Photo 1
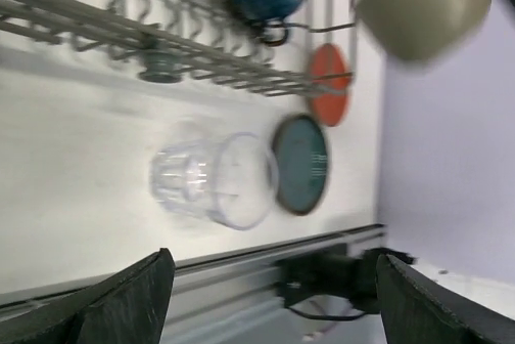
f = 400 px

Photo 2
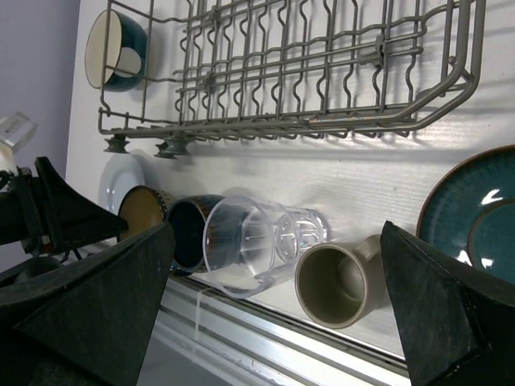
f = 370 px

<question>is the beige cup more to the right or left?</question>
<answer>right</answer>
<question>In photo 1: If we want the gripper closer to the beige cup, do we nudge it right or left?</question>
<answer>right</answer>
